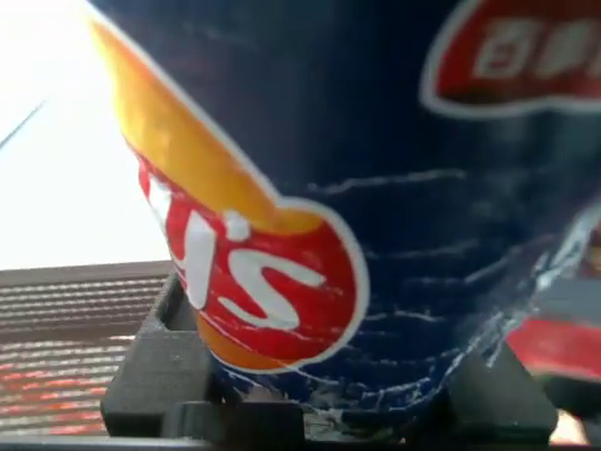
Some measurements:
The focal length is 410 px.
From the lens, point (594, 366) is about 294 millimetres away.
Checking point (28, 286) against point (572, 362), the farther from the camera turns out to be point (28, 286).
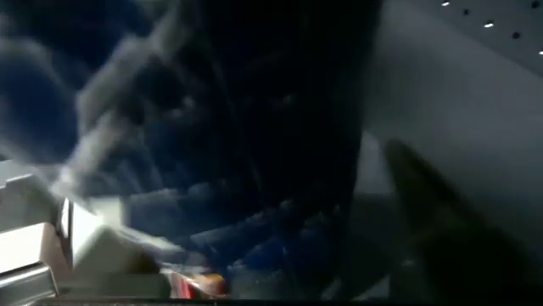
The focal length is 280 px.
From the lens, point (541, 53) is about 220 millimetres away.
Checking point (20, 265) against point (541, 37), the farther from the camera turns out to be point (20, 265).
